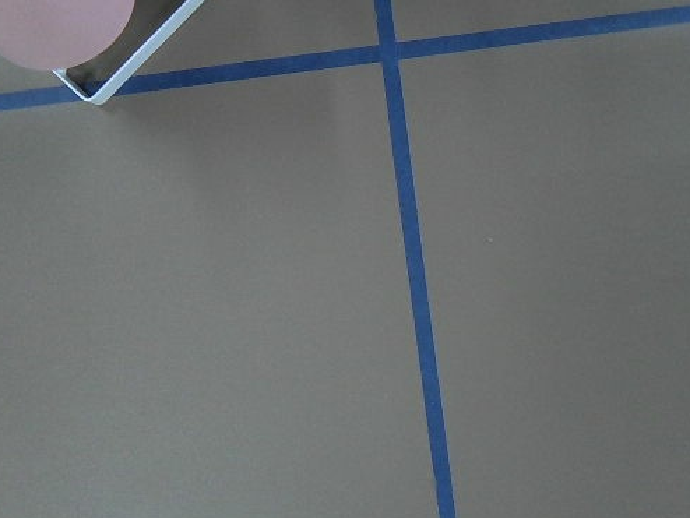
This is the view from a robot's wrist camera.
Seen from the camera, the point at (587, 246) lies at a depth of 373 millimetres.
The distance between the lens and the point at (277, 208) is 381 millimetres.
The point at (0, 374) and the point at (247, 158) are 193 millimetres apart.
The z-distance from the camera to the point at (247, 158) is 380 millimetres.
The z-distance from the camera to the point at (602, 481) is 381 millimetres.
By my estimate, the point at (471, 102) is 371 millimetres from the camera.
